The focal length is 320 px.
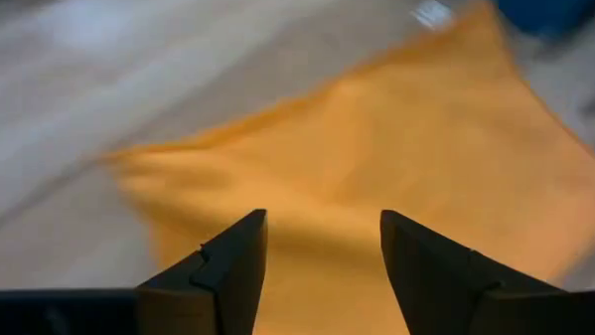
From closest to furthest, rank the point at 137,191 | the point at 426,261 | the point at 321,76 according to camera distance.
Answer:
1. the point at 426,261
2. the point at 137,191
3. the point at 321,76

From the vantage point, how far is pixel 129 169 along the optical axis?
0.199 meters

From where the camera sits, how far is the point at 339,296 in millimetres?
195

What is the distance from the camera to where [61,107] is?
0.667 ft

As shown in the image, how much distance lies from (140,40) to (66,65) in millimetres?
51

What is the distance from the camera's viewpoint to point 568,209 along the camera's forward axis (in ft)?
0.758

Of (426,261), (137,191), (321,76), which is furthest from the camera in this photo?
(321,76)

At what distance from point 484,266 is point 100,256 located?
0.195 m

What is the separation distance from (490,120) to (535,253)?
0.099m

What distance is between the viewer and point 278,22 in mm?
241

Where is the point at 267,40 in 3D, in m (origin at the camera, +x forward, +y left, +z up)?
(0.236, 0.022, 0.094)

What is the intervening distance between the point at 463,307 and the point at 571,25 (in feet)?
1.088

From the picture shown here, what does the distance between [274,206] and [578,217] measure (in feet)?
0.716

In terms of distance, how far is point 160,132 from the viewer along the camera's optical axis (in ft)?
0.681

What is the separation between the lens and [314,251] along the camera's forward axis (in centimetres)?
20.0

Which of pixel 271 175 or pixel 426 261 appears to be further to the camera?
pixel 271 175

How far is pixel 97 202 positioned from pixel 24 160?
52mm

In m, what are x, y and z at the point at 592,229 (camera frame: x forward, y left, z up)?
(0.229, -0.210, -0.044)

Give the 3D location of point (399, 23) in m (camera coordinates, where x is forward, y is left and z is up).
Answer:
(0.255, -0.081, 0.115)

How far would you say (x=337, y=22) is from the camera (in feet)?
0.812

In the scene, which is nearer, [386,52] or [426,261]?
[426,261]

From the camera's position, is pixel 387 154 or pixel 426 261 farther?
pixel 387 154

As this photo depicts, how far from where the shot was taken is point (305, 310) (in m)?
0.191
